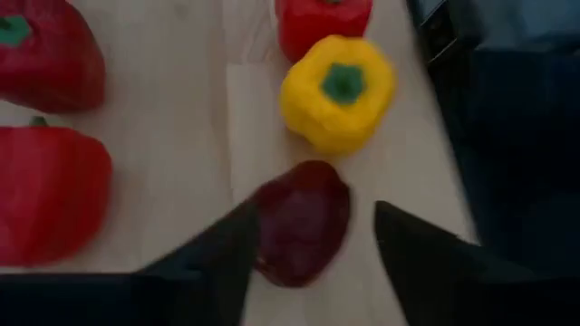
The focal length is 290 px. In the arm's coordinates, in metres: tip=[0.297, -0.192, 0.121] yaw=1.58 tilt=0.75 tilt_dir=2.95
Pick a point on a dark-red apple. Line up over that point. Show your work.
Dark-red apple: pixel (304, 222)
Where the gripper would land: (292, 238)
Gap right in the picture ≈ 0.006 m
Gap up in the picture ≈ 0.008 m
Picture right, in the arm's axes = (cos(yaw), sin(yaw)) = (cos(1.58), sin(1.58)) = (-0.009, 1.000)
Picture up, in the arm's axes = (-sin(yaw), cos(yaw)) = (-1.000, -0.009)
Move = gap right × picture right + gap up × picture up = 0.006 × (-0.009, 1.000) + 0.008 × (-1.000, -0.009) = (-0.008, 0.006) m
Goal = tip + move = (0.297, -0.192) + (-0.008, 0.006) = (0.289, -0.186) m
Distance to move = √((-0.008)² + 0.006²) = 0.010 m
Already lined up (within 0.02 m)? 0.010 < 0.02, so yes
